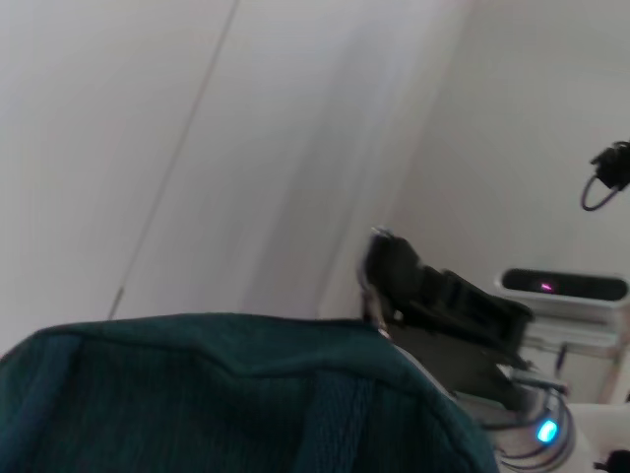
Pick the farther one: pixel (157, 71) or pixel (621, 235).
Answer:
pixel (621, 235)
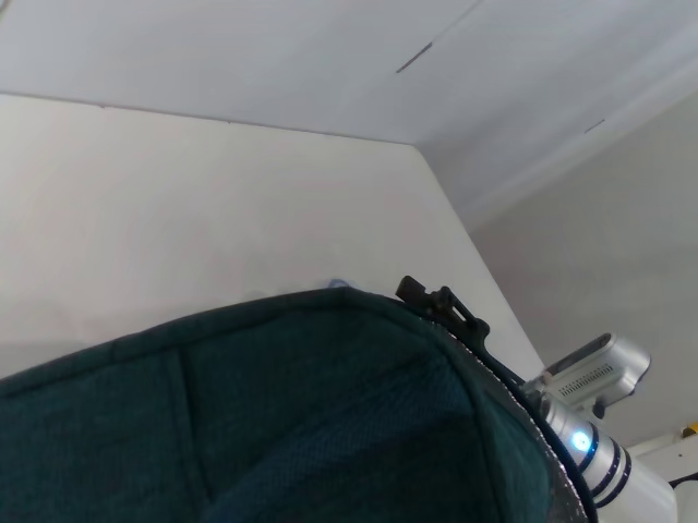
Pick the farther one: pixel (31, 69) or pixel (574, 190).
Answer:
pixel (574, 190)
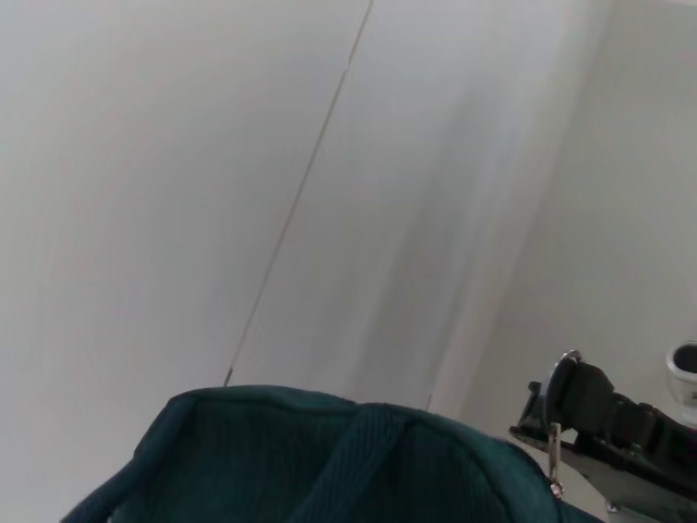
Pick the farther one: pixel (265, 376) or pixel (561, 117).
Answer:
pixel (561, 117)
